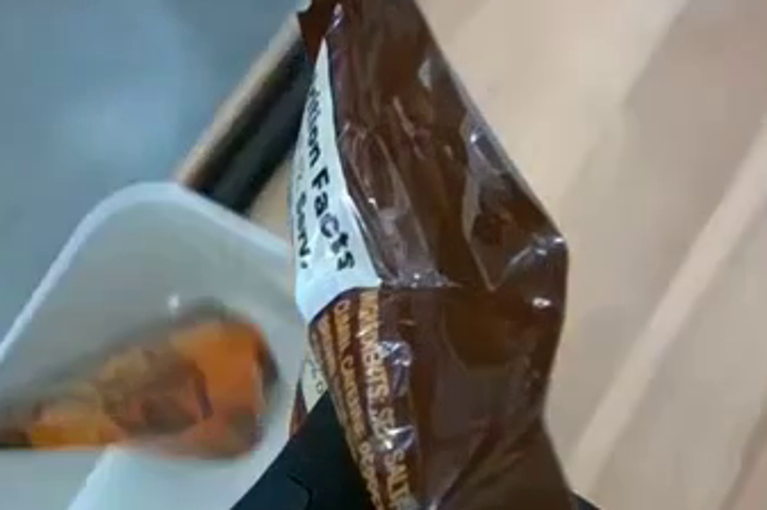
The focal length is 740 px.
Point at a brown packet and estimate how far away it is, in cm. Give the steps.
Position in the image: (426, 235)
Opposite edges: (296, 269), (564, 248)
Apparent size = √((564 - 296)² + (269 - 248)²) = 269 px
Physical size ≈ 2.9 cm
Distance = focal length · physical size / apparent size = 740 · 2.9 / 269 = 8.0 cm
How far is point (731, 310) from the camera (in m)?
0.25
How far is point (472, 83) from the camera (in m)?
0.29
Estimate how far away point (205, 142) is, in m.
0.29
